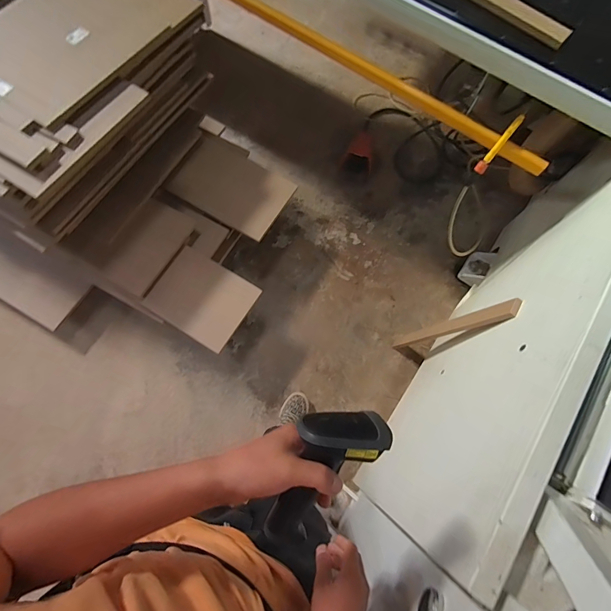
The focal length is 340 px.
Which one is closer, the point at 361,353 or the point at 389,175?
the point at 361,353

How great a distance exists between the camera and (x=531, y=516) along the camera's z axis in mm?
484

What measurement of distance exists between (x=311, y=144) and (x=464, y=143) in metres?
0.778

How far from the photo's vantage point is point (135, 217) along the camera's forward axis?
1.304m

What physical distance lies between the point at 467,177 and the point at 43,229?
1.804 metres

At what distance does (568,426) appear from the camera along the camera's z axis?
1.724ft

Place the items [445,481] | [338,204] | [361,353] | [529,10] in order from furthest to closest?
[338,204], [361,353], [529,10], [445,481]

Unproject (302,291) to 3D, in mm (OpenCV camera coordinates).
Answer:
(-12, -64, 1597)

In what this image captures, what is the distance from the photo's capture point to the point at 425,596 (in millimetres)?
500

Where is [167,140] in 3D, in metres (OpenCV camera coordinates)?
(-0.542, -0.651, 1.351)

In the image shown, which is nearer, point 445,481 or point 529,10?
point 445,481

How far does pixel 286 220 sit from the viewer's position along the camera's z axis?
5.572 feet

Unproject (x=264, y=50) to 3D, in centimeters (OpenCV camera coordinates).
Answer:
(-23.3, -146.7, 197.3)

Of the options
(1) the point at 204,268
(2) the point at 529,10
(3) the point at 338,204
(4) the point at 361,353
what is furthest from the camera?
(3) the point at 338,204

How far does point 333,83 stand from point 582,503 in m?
2.176

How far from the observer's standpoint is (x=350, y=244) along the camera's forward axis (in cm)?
168.2

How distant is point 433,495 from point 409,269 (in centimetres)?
112.9

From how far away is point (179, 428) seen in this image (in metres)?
1.425

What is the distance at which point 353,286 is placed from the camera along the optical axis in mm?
1607

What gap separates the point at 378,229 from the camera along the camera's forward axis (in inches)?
67.54

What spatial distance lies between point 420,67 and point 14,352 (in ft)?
8.315

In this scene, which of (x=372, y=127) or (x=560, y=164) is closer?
(x=560, y=164)

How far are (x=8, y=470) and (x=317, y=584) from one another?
150.5 cm
